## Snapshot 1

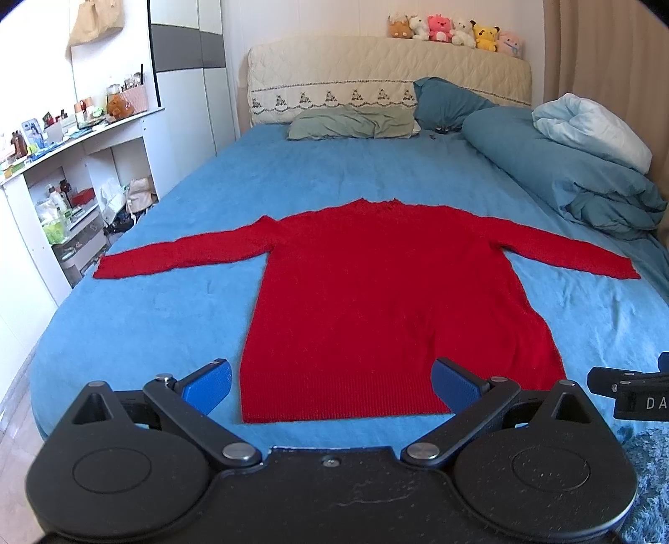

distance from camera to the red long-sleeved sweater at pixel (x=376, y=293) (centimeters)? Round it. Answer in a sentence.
That's 45 centimeters.

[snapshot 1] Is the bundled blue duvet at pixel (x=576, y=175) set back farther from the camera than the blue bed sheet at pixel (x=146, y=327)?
yep

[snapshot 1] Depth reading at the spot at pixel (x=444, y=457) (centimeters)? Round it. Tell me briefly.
6 centimeters, roughly.

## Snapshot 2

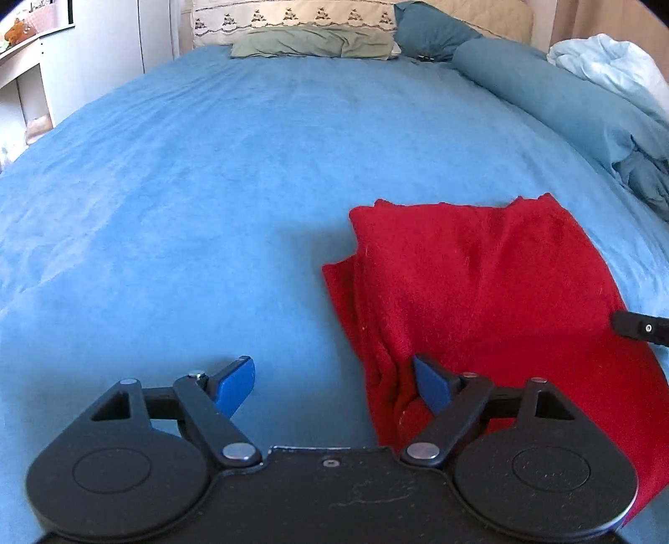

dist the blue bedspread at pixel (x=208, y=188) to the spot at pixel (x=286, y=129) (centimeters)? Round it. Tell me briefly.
Roughly 15 centimeters.

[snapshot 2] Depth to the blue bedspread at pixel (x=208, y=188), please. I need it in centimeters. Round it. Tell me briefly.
Depth: 24 centimeters.

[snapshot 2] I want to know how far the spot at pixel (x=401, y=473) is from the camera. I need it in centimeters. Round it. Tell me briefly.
About 5 centimeters.

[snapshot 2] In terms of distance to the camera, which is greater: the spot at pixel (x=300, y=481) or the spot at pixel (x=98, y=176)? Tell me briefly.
The spot at pixel (x=98, y=176), by depth.

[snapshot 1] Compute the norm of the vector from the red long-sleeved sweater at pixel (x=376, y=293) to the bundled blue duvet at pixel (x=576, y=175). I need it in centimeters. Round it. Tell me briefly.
Around 65 centimeters, point to point.

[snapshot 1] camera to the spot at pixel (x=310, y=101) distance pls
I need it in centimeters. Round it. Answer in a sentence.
It's roughly 150 centimeters from the lens.

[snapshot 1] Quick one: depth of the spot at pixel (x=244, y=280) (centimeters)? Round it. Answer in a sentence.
It's 49 centimeters away.

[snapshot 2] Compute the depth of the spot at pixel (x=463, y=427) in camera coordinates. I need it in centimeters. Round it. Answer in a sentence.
The camera is 7 centimeters from the spot at pixel (x=463, y=427).

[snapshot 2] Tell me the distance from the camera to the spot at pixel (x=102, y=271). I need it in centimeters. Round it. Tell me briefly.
Roughly 17 centimeters.

